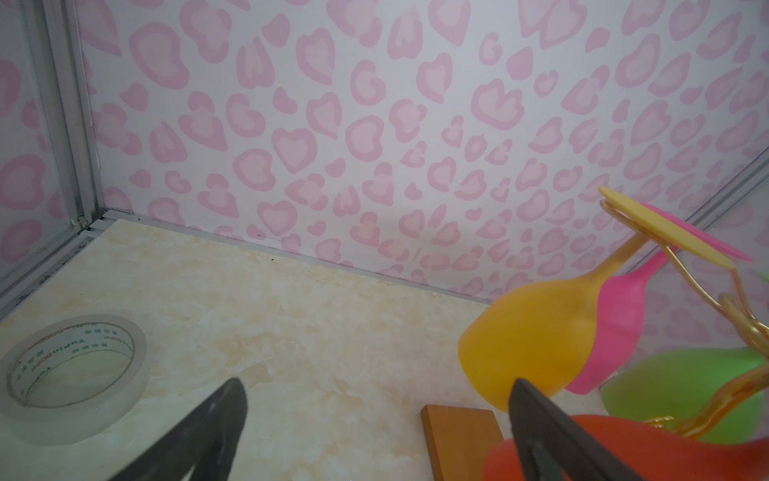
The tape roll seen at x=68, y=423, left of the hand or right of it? left
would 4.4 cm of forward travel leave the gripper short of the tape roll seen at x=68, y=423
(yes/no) yes
